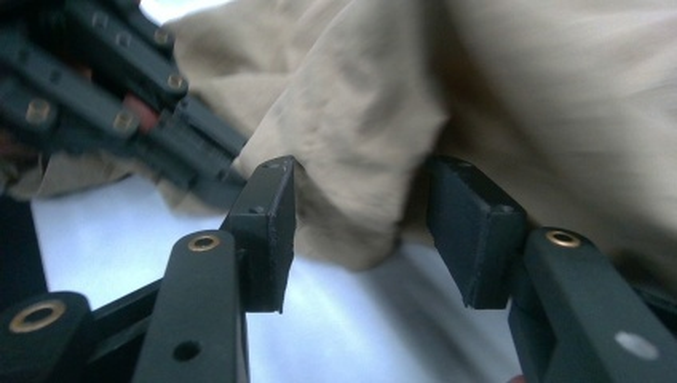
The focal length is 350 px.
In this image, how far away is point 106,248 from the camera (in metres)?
0.152

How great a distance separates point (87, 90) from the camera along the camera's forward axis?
0.120 m

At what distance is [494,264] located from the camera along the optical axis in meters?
0.074

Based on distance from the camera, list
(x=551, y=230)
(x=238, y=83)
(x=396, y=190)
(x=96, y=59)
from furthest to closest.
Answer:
(x=238, y=83) → (x=96, y=59) → (x=396, y=190) → (x=551, y=230)

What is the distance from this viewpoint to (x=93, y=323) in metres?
0.056

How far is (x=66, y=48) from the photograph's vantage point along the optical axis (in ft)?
0.455

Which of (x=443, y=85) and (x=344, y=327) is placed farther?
(x=344, y=327)

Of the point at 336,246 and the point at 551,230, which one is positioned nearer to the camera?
the point at 551,230

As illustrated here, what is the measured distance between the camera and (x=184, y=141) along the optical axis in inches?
5.14

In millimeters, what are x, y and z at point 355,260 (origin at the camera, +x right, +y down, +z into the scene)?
(5, 22, 107)

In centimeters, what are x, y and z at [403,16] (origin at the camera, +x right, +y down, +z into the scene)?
(1.5, -4.2, 8.2)

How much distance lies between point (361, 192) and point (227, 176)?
0.059m

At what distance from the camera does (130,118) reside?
0.123 m

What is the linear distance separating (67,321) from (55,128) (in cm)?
9.5

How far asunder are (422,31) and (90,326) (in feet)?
0.291

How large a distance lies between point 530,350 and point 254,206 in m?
0.061

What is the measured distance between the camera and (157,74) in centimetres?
13.7
